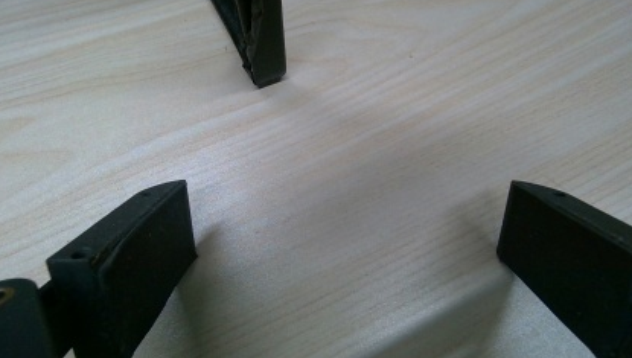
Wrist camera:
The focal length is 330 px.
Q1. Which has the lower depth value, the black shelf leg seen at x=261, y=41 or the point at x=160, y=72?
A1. The black shelf leg seen at x=261, y=41 is nearer.

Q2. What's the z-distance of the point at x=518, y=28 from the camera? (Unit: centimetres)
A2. Depth: 14.2 centimetres.

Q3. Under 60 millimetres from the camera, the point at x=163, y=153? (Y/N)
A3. N

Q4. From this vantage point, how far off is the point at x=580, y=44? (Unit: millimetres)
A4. It's roughly 138 millimetres from the lens.

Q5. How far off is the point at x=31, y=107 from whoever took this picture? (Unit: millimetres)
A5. The camera is 125 millimetres from the point at x=31, y=107.

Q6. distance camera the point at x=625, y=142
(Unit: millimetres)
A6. I'd say 117 millimetres.

